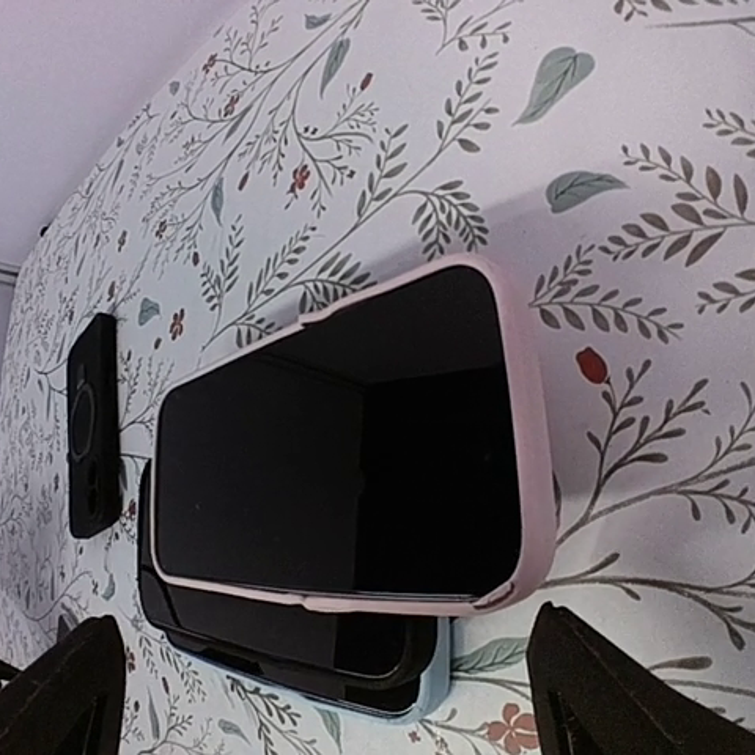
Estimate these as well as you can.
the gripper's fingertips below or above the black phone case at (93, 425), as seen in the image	below
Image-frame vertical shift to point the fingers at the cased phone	up
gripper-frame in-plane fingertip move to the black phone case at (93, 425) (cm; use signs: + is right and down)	[-15, 8]
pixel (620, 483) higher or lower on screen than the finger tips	higher
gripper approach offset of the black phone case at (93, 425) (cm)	22
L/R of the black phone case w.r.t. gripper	left
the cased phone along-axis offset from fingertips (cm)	4
